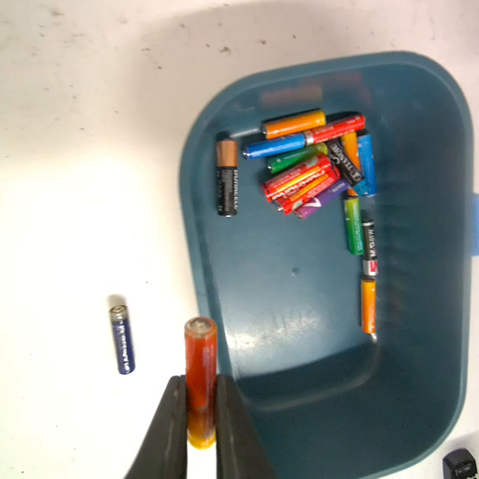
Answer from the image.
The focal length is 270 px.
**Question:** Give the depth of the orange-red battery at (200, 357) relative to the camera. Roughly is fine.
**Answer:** 3 in, roughly.

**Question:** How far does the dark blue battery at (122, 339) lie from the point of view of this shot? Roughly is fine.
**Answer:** Looks like 8 in.

